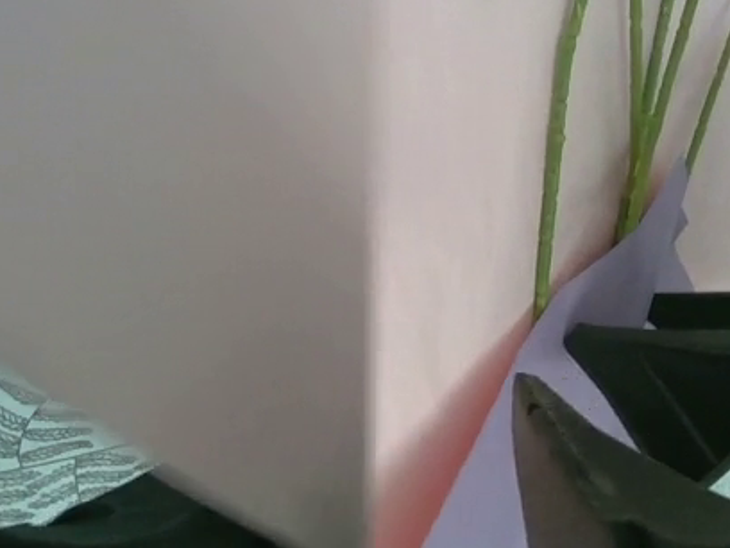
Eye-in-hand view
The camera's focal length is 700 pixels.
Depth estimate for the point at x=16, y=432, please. 0.163 m
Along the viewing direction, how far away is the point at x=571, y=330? 0.295 m
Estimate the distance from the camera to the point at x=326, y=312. 0.215 m
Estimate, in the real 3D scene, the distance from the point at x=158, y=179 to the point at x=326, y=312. 0.066 m
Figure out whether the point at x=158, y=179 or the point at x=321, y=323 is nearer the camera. the point at x=158, y=179
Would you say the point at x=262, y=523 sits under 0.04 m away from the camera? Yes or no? no
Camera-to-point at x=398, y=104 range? 0.217 m
